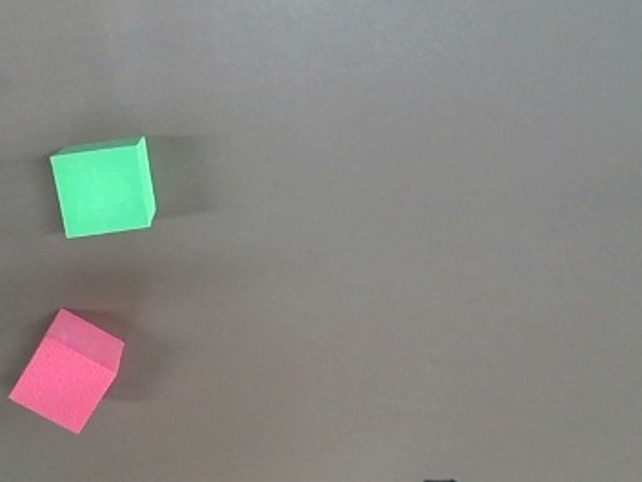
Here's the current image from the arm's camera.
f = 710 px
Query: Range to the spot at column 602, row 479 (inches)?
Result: 27.0 inches
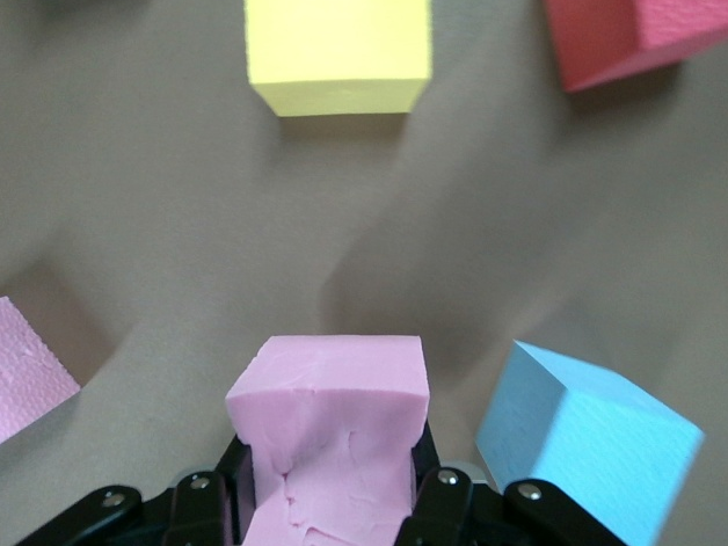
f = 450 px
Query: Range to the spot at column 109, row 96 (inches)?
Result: 8.2 inches
